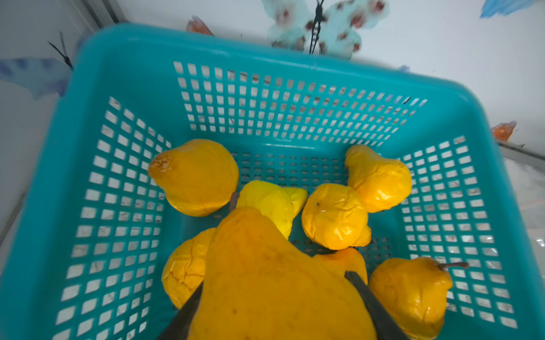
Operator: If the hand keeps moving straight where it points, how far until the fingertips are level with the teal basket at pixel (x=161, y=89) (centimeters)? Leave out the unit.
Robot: 11.8
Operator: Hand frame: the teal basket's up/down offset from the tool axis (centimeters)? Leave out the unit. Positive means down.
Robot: -7.4
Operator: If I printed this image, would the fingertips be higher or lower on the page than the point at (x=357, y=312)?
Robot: Higher.
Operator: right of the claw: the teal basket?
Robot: No.
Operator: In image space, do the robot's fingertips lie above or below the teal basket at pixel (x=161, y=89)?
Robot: Below.
